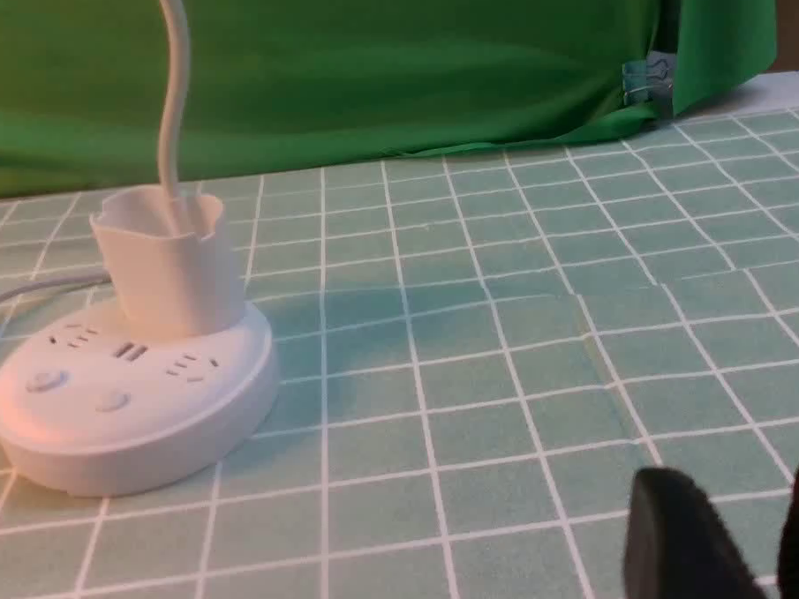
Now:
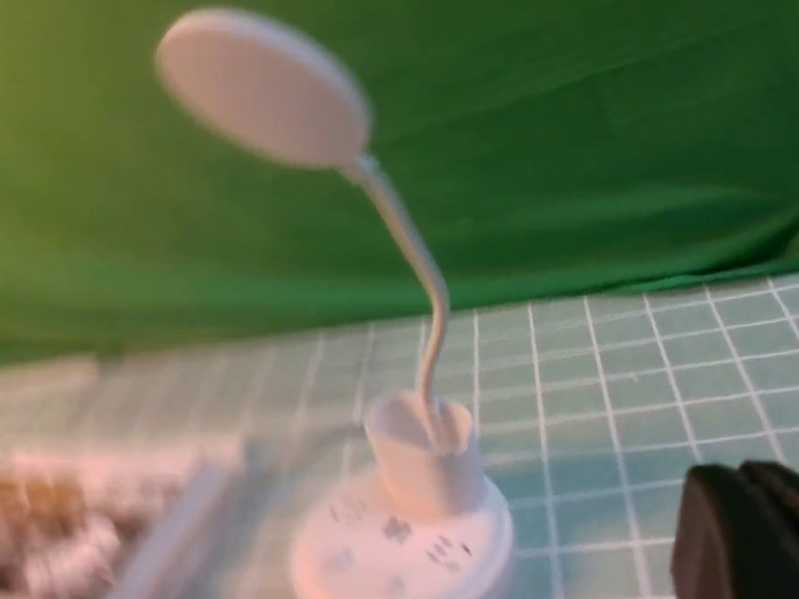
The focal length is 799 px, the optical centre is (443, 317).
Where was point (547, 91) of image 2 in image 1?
out of view
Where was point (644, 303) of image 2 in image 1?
[443, 167]
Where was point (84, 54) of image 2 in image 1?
out of view
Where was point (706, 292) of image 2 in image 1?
[505, 159]
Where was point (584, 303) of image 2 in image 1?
[381, 166]
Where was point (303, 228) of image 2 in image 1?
[54, 57]
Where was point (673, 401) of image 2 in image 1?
[464, 246]
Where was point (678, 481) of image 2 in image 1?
[463, 307]
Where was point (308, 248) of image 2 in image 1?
[61, 83]
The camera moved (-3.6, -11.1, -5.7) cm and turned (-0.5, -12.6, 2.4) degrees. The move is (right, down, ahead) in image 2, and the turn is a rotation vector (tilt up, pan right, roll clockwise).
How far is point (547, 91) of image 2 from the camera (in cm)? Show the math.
Same point in image 1: out of view, so can't triangulate
Depth ≈ 60.5 cm
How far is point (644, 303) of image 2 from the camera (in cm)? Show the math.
Same point in image 1: (443, 167)
Lens distortion: small
Corrected for the turn = (443, 167) rotated by (0.5, 12.6, -2.4) degrees = (615, 152)
Disparity in y = 152 - 303 = -151 px
Pixels from centre = 152 - 317 = -165 px
Depth = (focal length × move down - pixels from centre × move ahead) / disparity = (799 × (-11.1) - (-165) × (-5.7)) / (-151) = (-8868.9 - 940.5) / (-151) = -9809.4 / (-151) = 65.0 cm
